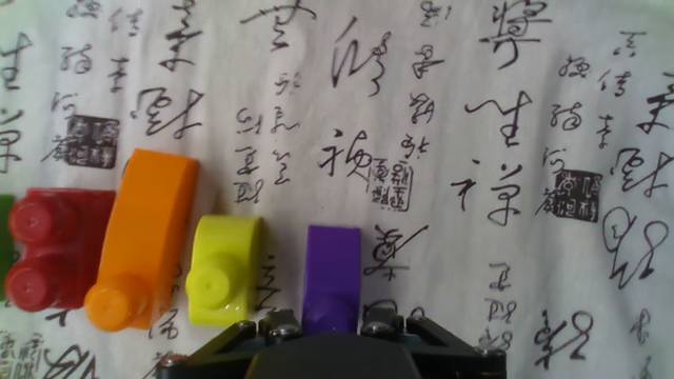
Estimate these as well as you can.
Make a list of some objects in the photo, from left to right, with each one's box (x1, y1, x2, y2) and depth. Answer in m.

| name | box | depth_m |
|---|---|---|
| green toy block | [0, 195, 15, 300] | 0.277 |
| red toy block | [5, 188, 116, 312] | 0.235 |
| orange toy block | [85, 149, 199, 332] | 0.251 |
| yellow-green toy block | [186, 215, 261, 327] | 0.235 |
| purple toy block | [302, 225, 361, 336] | 0.262 |

